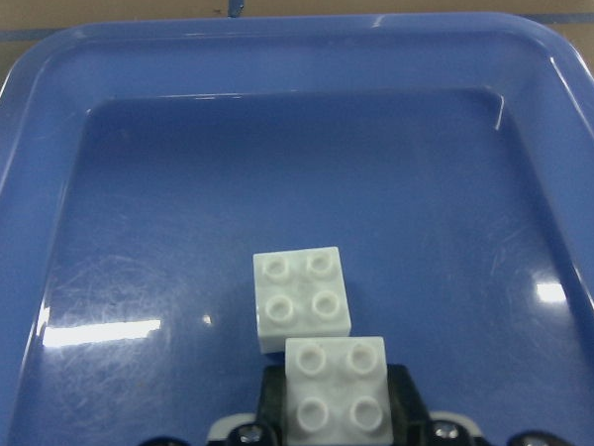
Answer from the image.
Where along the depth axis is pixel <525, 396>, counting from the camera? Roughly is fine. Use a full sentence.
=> From the viewpoint of this photo, pixel <525, 396> is 16 centimetres away.
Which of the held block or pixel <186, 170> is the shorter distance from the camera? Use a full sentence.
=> Between pixel <186, 170> and the held block, the nearer to the camera turns out to be the held block.
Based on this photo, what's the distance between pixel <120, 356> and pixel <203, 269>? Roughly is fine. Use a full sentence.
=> Pixel <120, 356> and pixel <203, 269> are 5 centimetres apart.
